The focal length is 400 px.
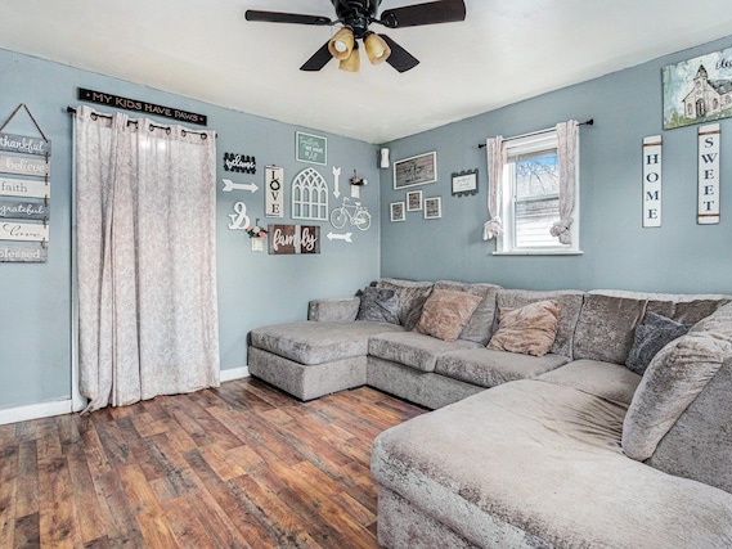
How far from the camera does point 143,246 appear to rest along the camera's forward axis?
3.25 m

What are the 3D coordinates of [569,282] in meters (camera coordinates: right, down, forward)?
(1.69, 0.06, 3.31)

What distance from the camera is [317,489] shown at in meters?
2.03

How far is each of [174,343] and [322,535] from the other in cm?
231

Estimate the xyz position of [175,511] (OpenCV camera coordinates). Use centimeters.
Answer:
(-88, 109, 186)

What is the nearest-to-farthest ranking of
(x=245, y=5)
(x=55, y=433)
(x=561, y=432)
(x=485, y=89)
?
(x=561, y=432) → (x=245, y=5) → (x=55, y=433) → (x=485, y=89)

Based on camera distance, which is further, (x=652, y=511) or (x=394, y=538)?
(x=394, y=538)

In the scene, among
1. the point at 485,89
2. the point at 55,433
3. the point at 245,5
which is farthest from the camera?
the point at 485,89

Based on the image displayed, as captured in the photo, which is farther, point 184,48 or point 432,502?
point 184,48

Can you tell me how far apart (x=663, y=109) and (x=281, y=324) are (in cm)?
358

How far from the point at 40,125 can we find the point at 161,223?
1016 millimetres

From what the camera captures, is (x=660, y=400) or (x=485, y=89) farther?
(x=485, y=89)

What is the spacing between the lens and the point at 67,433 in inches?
105

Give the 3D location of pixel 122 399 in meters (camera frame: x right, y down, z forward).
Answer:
(-1.89, 0.97, 3.13)

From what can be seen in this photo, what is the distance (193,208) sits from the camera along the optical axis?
352 cm

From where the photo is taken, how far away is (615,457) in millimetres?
1400

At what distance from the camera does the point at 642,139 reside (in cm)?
286

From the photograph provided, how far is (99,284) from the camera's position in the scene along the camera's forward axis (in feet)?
10.1

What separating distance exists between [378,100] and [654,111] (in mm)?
2119

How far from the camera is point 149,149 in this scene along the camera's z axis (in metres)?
3.29

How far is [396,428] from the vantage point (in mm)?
1658

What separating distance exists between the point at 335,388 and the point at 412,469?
2038 millimetres

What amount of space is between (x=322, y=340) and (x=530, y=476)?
7.54 ft
